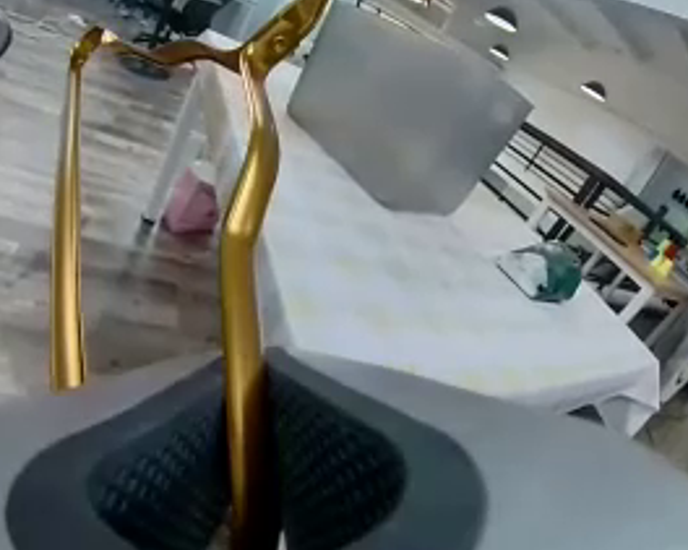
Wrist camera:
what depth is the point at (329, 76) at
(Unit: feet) 2.2 feet.
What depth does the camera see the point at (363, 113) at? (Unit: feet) 2.1 feet.
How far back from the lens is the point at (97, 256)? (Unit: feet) 4.3 feet.
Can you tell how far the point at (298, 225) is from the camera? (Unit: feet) 1.5 feet.
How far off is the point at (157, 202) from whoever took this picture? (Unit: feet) 5.0 feet.
